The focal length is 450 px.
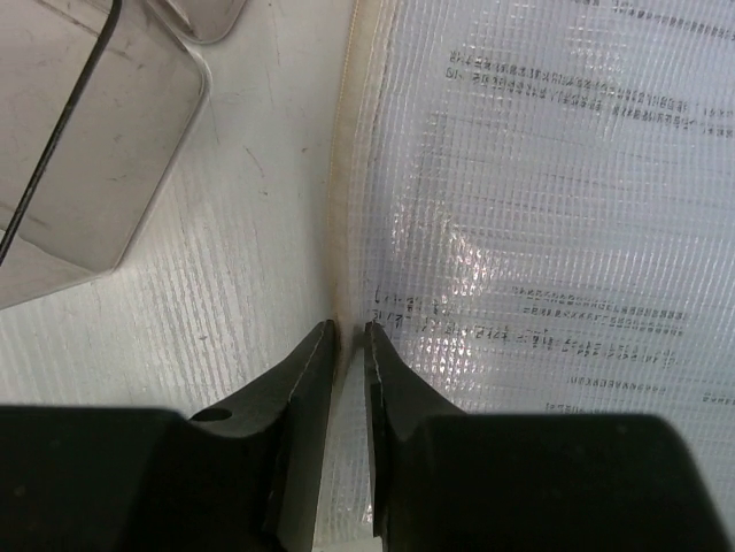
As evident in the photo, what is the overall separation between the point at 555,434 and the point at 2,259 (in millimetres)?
97

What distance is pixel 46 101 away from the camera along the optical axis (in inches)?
5.22

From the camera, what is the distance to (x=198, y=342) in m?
0.15

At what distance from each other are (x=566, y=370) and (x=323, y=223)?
101 millimetres

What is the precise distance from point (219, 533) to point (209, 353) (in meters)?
0.11

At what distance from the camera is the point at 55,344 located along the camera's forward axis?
0.476 ft

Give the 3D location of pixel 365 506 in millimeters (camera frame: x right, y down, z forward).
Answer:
(-1, 82, 164)

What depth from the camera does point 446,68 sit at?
14.0cm

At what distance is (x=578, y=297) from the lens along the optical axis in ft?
0.52

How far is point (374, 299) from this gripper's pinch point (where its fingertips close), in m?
0.01

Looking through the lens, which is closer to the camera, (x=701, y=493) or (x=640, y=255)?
(x=701, y=493)

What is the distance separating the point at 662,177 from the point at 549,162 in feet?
0.14

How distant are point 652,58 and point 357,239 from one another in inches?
4.47

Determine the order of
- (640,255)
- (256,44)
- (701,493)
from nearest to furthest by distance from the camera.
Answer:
(701,493) < (256,44) < (640,255)

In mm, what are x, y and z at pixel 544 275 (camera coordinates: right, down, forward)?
(61, -2, 154)

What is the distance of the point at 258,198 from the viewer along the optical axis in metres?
0.14

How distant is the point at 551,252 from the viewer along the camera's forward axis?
6.03 inches

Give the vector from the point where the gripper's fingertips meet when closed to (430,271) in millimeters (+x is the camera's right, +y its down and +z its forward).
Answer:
(27, -20, 1)

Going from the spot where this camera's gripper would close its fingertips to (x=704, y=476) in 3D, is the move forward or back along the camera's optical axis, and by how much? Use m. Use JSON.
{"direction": "forward", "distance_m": 0.024}

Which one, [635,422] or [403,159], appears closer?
[635,422]

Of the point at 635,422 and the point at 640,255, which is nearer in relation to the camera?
the point at 635,422

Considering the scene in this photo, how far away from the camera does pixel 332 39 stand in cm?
13.7

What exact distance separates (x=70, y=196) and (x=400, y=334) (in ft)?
0.33

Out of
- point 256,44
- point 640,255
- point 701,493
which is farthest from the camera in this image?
point 640,255

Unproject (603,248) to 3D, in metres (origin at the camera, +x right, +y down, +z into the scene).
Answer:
(0.082, -0.012, 0.155)

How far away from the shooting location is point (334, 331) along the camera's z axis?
151mm

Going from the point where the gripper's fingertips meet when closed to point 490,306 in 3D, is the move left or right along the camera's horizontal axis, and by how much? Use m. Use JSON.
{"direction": "right", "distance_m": 0.048}
